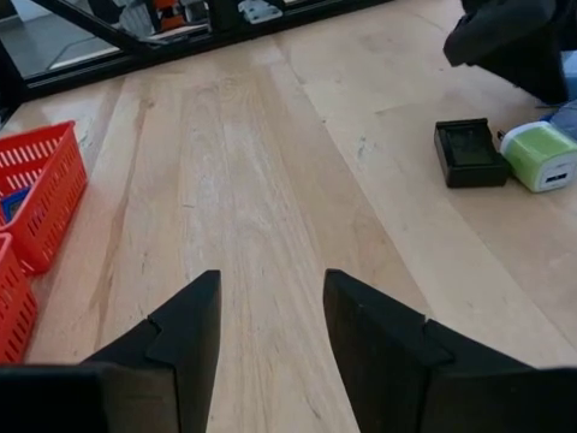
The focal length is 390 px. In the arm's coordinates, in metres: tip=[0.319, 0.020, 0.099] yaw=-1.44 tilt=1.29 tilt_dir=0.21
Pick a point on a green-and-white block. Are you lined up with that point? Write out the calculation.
Green-and-white block: at (545, 158)
Where the gripper would land if lowered vertically: below the image
Offset right in the image ≈ 0.159 m
Offset up in the image ≈ 0.126 m
Image right, in the arm's axes = (cos(yaw), sin(yaw)) = (cos(-1.44), sin(-1.44)) = (0.130, -0.991)
Image up, in the arm's axes = (-sin(yaw), cos(yaw)) = (0.991, 0.130)
Move = offset right × image right + offset up × image up = 0.159 × (0.130, -0.991) + 0.126 × (0.991, 0.130) = (0.146, -0.141) m
New position = tip + move = (0.319, 0.020) + (0.146, -0.141) = (0.465, -0.121) m
Length of the move = √(0.146² + (-0.141)²) = 0.203 m
Lined up (within 0.02 m)? 0.203 ≥ 0.02, so no
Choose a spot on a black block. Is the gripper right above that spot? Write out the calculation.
Black block: at (469, 149)
Where the gripper would land if lowered vertically: below the image
Offset right in the image ≈ 0.136 m
Offset up in the image ≈ 0.167 m
Image right, in the arm's axes = (cos(yaw), sin(yaw)) = (cos(-1.44), sin(-1.44)) = (0.130, -0.991)
Image up, in the arm's axes = (-sin(yaw), cos(yaw)) = (0.991, 0.130)
Move = offset right × image right + offset up × image up = 0.136 × (0.130, -0.991) + 0.167 × (0.991, 0.130) = (0.183, -0.113) m
New position = tip + move = (0.319, 0.020) + (0.183, -0.113) = (0.502, -0.093) m
Length of the move = √(0.183² + (-0.113)²) = 0.215 m
Lined up (within 0.02 m)? 0.215 ≥ 0.02, so no
